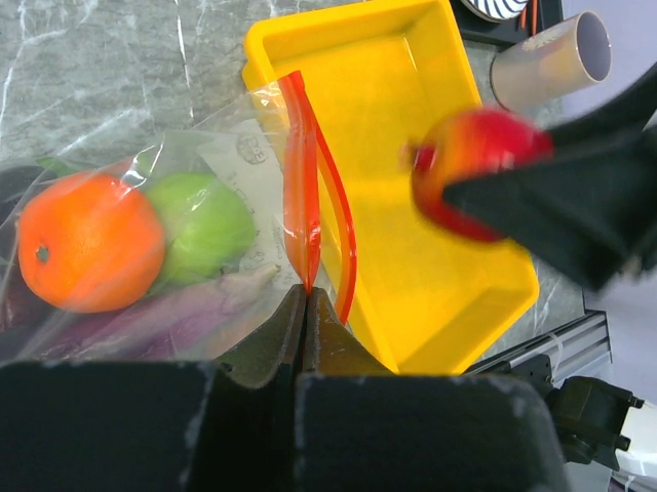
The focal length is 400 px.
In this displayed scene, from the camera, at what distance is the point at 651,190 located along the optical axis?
0.501 feet

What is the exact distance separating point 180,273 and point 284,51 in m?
0.229

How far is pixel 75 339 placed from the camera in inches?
9.03

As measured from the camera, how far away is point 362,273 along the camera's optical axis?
42.7 centimetres

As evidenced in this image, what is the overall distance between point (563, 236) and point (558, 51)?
40.9cm

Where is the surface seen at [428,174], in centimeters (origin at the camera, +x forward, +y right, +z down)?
(20.3, 5.1, -3.7)

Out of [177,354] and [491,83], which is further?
[491,83]

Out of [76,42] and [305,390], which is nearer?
[305,390]

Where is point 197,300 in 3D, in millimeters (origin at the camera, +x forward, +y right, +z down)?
(237, -76, 31)

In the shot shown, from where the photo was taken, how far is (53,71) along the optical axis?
11.45 inches

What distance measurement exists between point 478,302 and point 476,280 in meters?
0.029

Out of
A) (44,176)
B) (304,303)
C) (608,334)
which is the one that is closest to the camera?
(304,303)

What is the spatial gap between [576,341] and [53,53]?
0.761 m

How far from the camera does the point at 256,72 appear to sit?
31.2 cm

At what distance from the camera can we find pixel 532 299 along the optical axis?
48.8 cm

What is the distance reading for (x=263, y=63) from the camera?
0.309 m

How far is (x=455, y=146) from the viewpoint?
0.196 meters

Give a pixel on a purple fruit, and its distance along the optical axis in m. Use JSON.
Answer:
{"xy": [153, 317], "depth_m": 0.233}

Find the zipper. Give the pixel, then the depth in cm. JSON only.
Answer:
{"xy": [299, 183], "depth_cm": 14.3}

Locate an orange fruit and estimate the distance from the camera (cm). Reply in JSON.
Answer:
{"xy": [90, 241], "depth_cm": 21.7}
